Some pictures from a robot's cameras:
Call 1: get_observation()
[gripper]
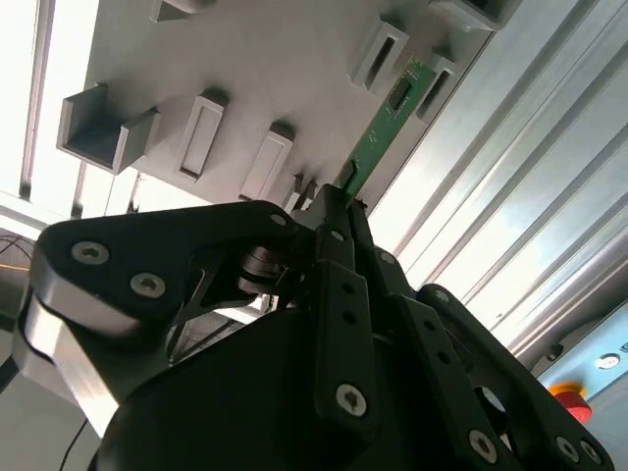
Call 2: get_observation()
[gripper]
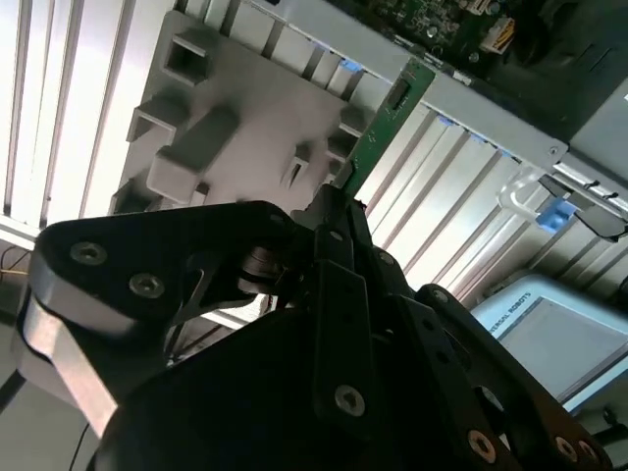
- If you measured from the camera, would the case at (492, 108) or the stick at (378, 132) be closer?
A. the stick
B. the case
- A.
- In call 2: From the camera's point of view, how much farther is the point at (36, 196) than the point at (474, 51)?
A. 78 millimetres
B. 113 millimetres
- B.
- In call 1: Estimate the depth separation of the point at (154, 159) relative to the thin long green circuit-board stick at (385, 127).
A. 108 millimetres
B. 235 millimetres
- A.
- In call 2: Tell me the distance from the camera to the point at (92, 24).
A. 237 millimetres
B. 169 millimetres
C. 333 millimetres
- C.
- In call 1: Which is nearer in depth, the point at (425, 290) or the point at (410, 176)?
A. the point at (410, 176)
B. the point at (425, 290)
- B.
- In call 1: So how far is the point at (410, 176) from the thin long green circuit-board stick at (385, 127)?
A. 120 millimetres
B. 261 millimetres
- A.
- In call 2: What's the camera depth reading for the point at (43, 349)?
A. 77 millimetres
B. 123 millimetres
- A.
